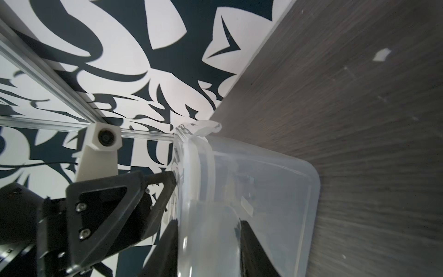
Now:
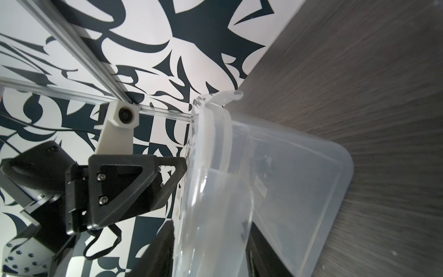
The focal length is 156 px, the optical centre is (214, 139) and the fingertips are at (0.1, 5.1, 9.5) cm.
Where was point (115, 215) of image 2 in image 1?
[100, 250]
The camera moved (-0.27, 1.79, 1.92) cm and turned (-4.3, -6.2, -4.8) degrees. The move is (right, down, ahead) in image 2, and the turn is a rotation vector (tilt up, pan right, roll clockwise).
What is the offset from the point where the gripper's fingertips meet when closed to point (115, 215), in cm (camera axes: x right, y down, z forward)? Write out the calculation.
In image 1: (100, 250)
Lens distortion: small, but non-square pixels can throw off triangulation
Depth by eye ≈ 14.0 cm
Right of the camera ≈ -8.8 cm
Down from the camera ≈ 6.4 cm
Offset = (right, down, depth) - fingertips = (-8.8, 6.4, 14.0) - (0.1, 5.1, 9.5) = (-8.9, 1.3, 4.5) cm
Between the fingers? no
